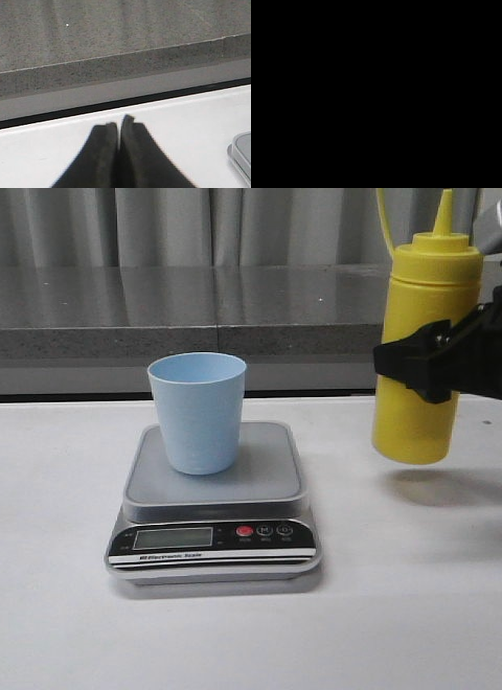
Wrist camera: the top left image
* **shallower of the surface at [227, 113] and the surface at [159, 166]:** The surface at [159, 166]
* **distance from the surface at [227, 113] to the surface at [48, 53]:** 291 mm
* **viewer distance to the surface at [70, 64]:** 579 mm
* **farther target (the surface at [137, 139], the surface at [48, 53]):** The surface at [48, 53]
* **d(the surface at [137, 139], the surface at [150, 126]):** 487 mm
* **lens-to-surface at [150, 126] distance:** 588 mm
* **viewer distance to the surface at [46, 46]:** 632 mm
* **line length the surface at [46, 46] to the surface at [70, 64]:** 78 mm
